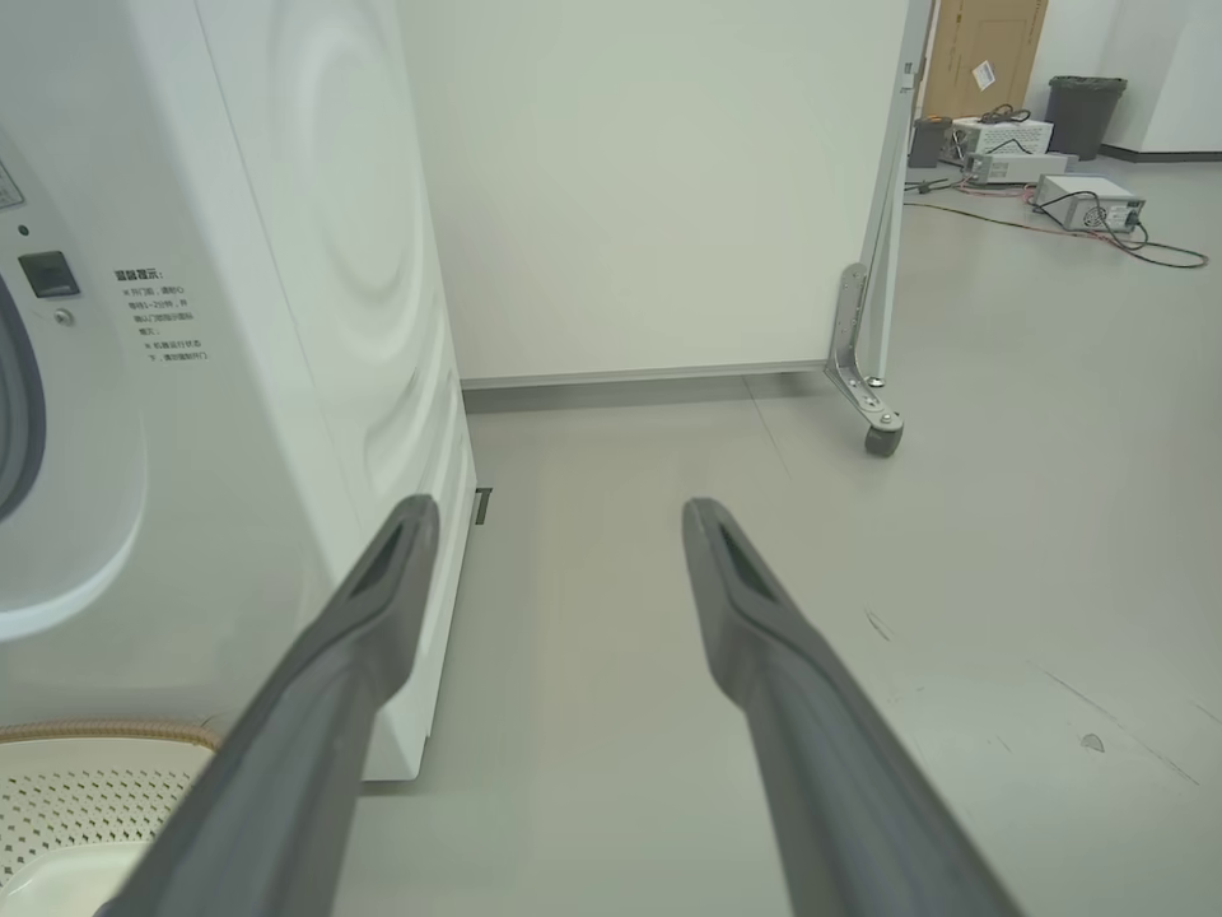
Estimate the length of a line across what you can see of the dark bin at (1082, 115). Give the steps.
True size ≈ 25.4 cm
Opposite edges: (1045, 110), (1110, 120)
Apparent size = √((1110 - 1045)² + (120 - 110)²) = 66 px
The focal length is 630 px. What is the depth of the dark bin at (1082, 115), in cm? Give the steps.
Distance = focal length × true size / apparent size = 630 × 25.4 / 66 = 242.5 cm
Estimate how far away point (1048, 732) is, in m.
0.538
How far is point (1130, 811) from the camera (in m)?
0.475
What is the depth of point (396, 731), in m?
0.488
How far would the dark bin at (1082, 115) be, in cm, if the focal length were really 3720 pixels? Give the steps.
Distance = focal length × true size / apparent size = 3720 × 25.4 / 66 = 1431.6 cm
